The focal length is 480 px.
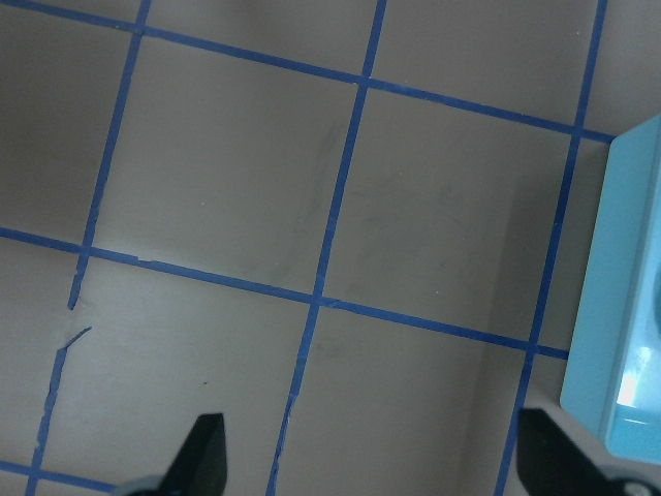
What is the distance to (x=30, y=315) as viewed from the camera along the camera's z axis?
499mm

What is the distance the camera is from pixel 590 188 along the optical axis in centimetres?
51.9

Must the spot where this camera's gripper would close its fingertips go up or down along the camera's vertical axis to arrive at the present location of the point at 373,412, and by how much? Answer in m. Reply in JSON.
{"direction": "down", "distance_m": 0.120}

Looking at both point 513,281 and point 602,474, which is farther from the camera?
point 513,281

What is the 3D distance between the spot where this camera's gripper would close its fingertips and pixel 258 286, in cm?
36.1

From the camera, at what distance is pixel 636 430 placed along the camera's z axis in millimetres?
511

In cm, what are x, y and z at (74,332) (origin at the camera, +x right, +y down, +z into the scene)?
(-27.5, 9.2, 50.1)

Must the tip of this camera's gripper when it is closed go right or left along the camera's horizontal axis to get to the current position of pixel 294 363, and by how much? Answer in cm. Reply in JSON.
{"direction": "left", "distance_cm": 5.5}

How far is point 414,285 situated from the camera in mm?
513

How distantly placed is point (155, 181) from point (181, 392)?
0.224 meters

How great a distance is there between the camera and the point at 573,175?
0.519 m

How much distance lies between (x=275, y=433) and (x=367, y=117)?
13.83 inches

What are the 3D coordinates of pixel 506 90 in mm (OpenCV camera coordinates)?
(184, -167, 516)

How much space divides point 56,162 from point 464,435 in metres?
0.522

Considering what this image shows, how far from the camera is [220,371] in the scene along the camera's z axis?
506 mm

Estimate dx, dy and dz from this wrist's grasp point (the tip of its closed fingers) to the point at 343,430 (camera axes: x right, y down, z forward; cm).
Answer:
(-0.4, 13.9, 35.1)

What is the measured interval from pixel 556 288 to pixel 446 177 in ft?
0.559

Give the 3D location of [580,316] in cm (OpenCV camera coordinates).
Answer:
(26.0, 7.7, 50.7)

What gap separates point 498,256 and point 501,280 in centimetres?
2.6

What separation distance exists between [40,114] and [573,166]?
57.1 cm

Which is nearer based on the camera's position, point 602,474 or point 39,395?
point 602,474

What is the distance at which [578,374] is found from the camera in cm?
48.8

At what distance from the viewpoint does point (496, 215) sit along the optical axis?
0.516 metres

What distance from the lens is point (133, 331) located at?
503 mm
